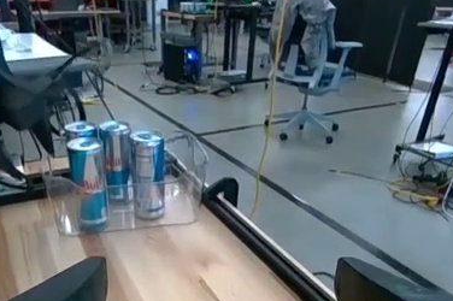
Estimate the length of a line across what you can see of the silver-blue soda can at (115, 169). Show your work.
Physical size ≈ 12.8 cm
Edge pixels: (114, 120), (116, 201)
Apparent size = sqrt((116 - 114)^2 + (201 - 120)^2) = 81 px
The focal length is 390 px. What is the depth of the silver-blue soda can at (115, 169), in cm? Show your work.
Depth = focal length * physical size / apparent size = 390 * 12.8 / 81 = 61.6 cm
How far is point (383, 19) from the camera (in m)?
5.17
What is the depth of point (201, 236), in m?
0.62
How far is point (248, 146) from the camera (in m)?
3.48
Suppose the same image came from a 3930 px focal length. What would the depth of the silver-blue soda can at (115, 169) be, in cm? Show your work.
Depth = focal length * physical size / apparent size = 3930 * 12.8 / 81 = 621.0 cm
